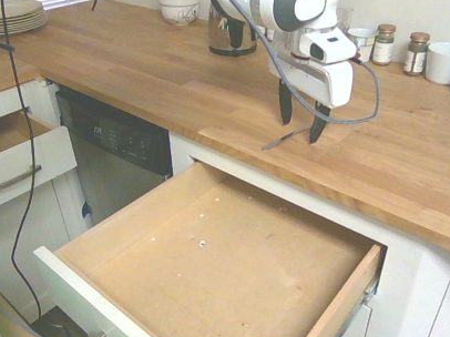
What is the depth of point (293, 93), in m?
0.854
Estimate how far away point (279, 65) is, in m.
0.829
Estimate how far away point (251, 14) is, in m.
0.660
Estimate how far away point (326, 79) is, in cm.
72.7
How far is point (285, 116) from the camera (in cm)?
87.4
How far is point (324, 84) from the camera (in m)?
0.732
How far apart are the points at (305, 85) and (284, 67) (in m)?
0.067
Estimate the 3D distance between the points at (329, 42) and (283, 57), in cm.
12.9
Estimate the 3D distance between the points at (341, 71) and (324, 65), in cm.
3.0
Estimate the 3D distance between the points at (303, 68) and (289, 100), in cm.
9.8
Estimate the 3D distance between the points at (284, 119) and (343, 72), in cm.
20.0
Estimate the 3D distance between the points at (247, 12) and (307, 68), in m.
0.162
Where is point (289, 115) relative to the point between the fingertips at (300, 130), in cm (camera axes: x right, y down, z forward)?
-1.9, -3.0, 2.1
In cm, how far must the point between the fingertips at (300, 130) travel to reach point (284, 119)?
4.4
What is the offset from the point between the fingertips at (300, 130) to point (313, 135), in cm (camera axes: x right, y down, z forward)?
1.5, 1.3, -4.7
